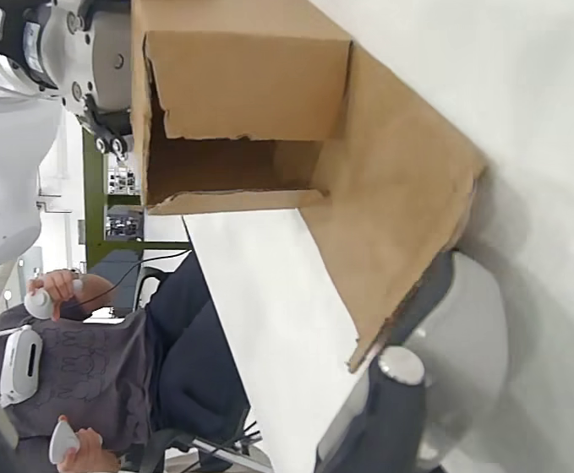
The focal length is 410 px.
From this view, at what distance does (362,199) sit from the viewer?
0.145m

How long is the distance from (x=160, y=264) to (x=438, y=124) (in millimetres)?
1118

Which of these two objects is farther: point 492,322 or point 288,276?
point 288,276

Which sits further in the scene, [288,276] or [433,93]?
[288,276]

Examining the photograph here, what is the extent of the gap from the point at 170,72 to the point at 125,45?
0.107m

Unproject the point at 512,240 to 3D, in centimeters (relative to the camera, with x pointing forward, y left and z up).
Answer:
(9.9, -4.9, -0.1)

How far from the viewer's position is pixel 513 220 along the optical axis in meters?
0.099

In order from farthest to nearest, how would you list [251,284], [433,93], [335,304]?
[251,284] > [335,304] > [433,93]

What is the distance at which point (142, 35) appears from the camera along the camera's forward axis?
0.133 metres

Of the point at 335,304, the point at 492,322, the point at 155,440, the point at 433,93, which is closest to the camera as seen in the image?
the point at 492,322

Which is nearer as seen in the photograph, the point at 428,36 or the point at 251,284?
the point at 428,36

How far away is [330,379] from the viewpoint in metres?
0.182

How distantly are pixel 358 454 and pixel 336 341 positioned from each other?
10.8 centimetres

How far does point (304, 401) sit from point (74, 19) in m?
0.245

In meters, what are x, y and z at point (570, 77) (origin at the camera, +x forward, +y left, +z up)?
(0.086, -0.054, 0.031)

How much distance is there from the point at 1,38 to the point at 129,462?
85.1 centimetres

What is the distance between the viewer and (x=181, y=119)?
0.449ft

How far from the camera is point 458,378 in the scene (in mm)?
84

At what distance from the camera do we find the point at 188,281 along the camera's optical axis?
2.750ft

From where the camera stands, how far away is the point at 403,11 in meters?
0.130

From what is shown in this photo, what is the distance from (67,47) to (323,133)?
17.0 cm

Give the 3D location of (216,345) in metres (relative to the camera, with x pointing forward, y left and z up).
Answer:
(0.758, 0.134, -0.207)

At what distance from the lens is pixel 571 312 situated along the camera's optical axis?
87 millimetres
